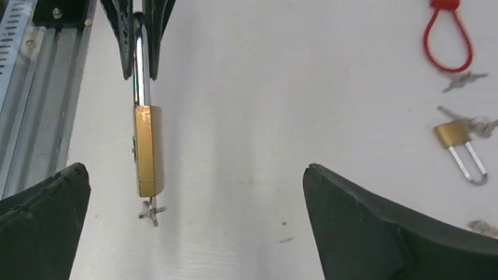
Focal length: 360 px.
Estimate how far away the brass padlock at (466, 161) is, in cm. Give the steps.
Actual size: about 7.3 cm
Edges: (446, 123), (480, 185)
Size in pixels = sqrt((480 - 446)^2 + (185 - 123)^2) = 71 px
Distance = focal length * actual size / size in pixels = 360 * 7.3 / 71 = 37.0 cm
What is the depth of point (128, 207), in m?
0.374
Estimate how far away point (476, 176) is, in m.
0.386
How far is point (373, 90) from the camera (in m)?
0.439
